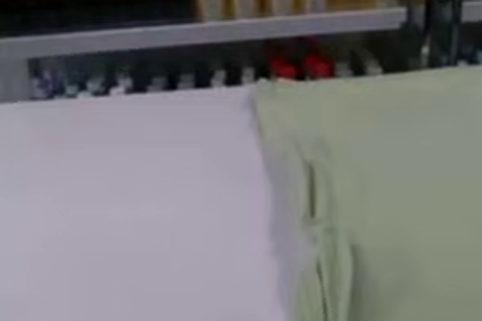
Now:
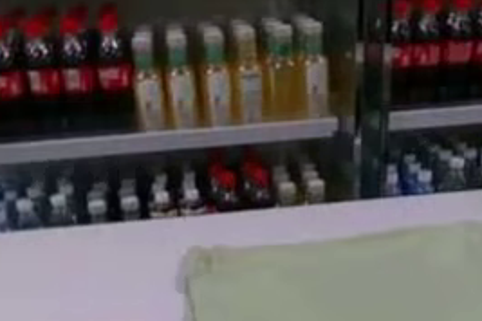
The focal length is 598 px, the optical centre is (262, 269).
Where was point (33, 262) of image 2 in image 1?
[89, 127]
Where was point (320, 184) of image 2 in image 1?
hidden
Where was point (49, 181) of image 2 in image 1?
[109, 75]
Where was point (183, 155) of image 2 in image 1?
[242, 49]
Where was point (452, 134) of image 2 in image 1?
out of view
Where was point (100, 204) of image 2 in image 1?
hidden
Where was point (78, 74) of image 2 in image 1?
out of view
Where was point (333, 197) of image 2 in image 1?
hidden
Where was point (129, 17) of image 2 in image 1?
out of view
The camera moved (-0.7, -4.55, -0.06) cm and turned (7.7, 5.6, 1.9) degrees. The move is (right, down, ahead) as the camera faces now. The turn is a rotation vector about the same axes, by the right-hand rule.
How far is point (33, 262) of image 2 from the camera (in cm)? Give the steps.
In image 1: (89, 127)
Lens distortion: small
Without the rotation = (89, 127) rotated by (-7.7, -5.6, -1.9) degrees = (25, 213)
Shift in y = 213 - 262 = -49 px
Pixels from centre = 213 - 269 = -56 px
Depth = (focal length * move down - pixels from centre * move ahead) / shift = (598 * (-4.55) - (-56) * (-0.06)) / (-49) = (-2720.9 - 3.36) / (-49) = -2724.26 / (-49) = 55.6 cm
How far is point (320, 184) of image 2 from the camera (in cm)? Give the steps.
In image 1: hidden, so can't triangulate
Depth ≈ 138.2 cm
